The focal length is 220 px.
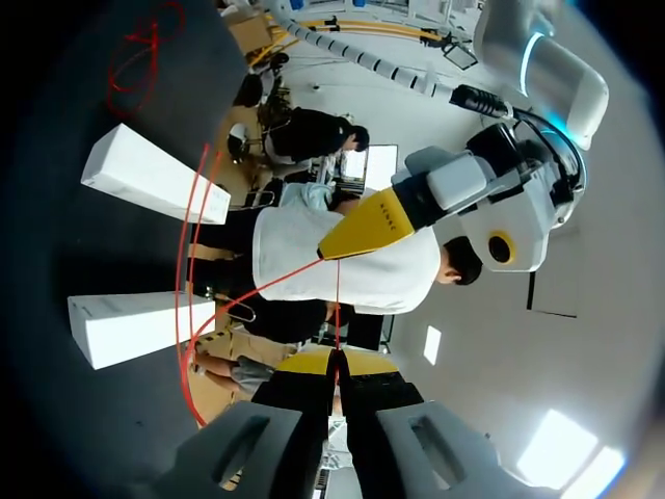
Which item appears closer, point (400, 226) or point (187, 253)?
point (400, 226)

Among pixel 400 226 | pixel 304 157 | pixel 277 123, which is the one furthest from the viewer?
pixel 304 157

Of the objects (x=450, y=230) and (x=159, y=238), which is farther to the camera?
(x=450, y=230)

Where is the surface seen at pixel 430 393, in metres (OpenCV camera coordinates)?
(1.473, 2.220, 2.755)

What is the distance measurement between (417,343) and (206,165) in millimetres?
4527

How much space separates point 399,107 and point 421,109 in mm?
305

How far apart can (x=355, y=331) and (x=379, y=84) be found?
2832 mm

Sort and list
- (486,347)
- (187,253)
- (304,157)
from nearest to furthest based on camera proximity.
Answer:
(187,253) < (304,157) < (486,347)

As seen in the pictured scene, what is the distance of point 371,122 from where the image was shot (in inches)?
111.81

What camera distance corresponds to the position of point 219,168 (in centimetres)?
142.0

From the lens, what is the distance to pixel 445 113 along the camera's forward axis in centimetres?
230.0

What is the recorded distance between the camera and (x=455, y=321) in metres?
2.647

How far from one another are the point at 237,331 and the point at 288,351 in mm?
2228

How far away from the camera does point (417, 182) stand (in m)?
0.104

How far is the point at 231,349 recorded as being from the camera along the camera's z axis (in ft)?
6.246

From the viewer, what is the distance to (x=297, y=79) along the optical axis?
2.035 meters

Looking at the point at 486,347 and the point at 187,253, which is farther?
the point at 486,347

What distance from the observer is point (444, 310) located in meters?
3.114

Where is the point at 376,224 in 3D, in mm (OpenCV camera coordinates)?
(19, -15, 107)

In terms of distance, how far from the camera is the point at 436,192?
0.325 ft

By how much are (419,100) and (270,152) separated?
213.8 cm

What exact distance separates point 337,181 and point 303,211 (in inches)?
72.11

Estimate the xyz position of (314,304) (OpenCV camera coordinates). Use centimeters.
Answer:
(-15.2, 31.4, 135.6)
